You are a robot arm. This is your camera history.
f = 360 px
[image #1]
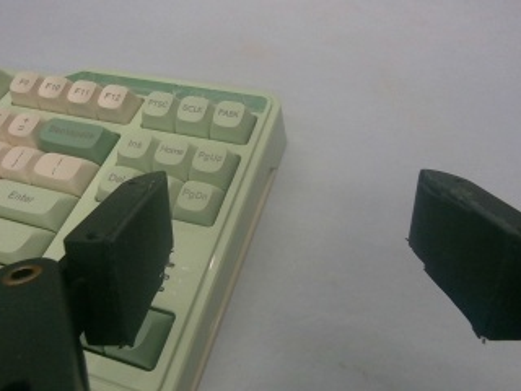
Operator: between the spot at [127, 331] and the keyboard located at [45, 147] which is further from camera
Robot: The keyboard located at [45, 147].
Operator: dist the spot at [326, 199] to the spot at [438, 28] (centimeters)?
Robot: 19.2 cm.
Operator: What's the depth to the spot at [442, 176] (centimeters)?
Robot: 9.1 cm.
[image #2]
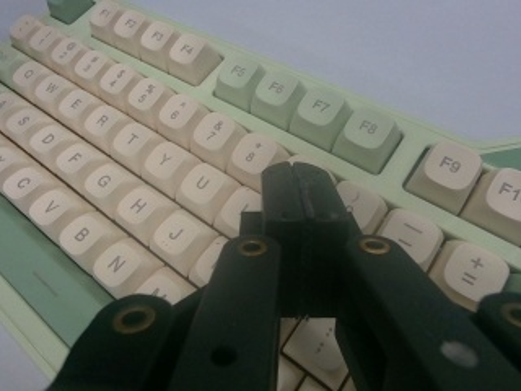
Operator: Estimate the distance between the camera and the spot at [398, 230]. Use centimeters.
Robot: 10.2 cm.
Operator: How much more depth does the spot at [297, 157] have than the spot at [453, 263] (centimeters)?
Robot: 2.9 cm.
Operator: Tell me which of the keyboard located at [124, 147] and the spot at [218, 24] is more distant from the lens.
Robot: The spot at [218, 24].
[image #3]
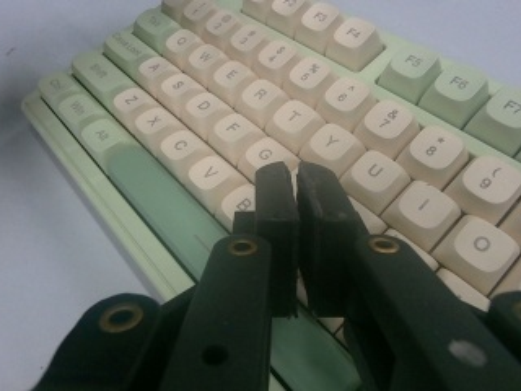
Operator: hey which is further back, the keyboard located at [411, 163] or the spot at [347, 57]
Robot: The spot at [347, 57].
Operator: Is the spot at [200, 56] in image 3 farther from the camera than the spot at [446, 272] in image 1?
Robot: Yes.
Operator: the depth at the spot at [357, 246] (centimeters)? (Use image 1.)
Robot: 17.1 cm.
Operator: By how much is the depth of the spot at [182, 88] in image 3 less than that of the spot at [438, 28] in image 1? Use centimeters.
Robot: 12.3 cm.
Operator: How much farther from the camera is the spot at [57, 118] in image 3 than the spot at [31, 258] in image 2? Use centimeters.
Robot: 4.2 cm.
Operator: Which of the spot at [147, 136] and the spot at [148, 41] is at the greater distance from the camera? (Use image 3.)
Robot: The spot at [148, 41].
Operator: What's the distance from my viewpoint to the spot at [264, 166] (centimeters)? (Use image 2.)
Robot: 12.0 cm.
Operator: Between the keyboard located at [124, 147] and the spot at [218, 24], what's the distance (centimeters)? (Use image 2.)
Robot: 12.5 cm.
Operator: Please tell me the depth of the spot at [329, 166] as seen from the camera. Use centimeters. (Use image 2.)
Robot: 12.3 cm.
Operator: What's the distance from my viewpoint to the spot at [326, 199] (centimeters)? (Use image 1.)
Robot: 18.8 cm.
